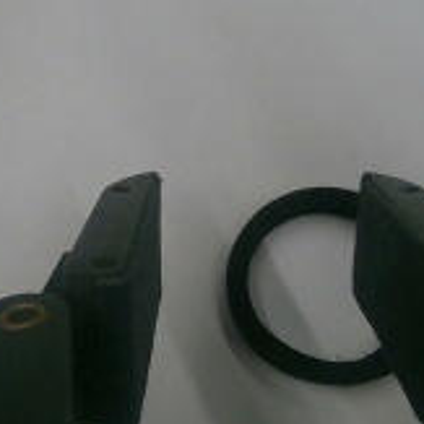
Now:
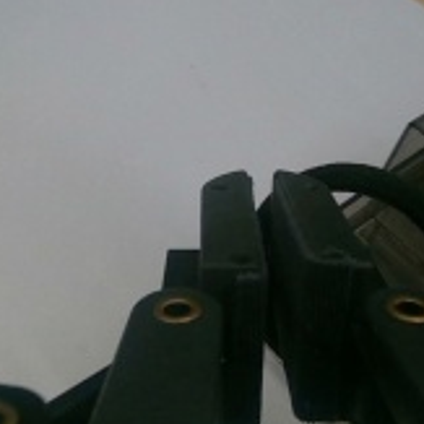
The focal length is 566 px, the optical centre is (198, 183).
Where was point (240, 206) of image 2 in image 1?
on the gripper
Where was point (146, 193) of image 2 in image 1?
out of view
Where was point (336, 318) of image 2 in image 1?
on the gripper
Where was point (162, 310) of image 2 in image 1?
on the gripper
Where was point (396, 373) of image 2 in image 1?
on the gripper
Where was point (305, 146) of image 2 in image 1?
out of view
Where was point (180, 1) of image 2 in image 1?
out of view
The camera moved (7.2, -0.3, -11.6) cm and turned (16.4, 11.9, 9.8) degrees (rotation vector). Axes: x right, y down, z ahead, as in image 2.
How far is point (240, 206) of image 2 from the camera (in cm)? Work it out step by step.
Match in image 1: it moves with the camera, so can't triangulate
Estimated depth ≈ 9.4 cm
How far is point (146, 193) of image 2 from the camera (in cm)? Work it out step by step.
Match in image 1: out of view, so can't triangulate
Estimated depth ≈ 28.9 cm
